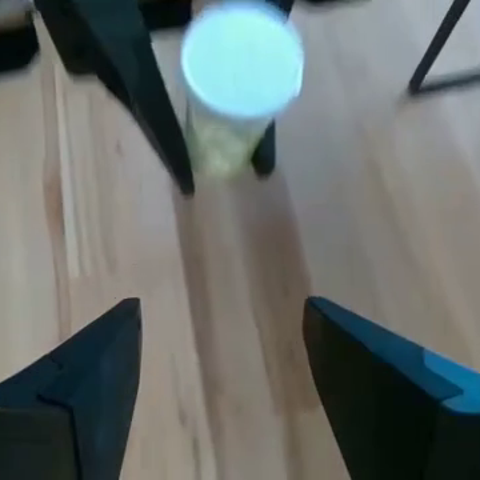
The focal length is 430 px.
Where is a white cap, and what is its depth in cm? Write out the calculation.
Location: (243, 52)
Opposite edges: (182, 60), (303, 60)
Size in pixels = 303 - 182 = 121 px
True size ≈ 2.4 cm
Distance = focal length × true size / size in pixels = 430 × 2.4 / 121 = 8.5 cm
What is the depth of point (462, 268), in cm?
29.7
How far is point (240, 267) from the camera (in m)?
0.32
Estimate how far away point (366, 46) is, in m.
0.36
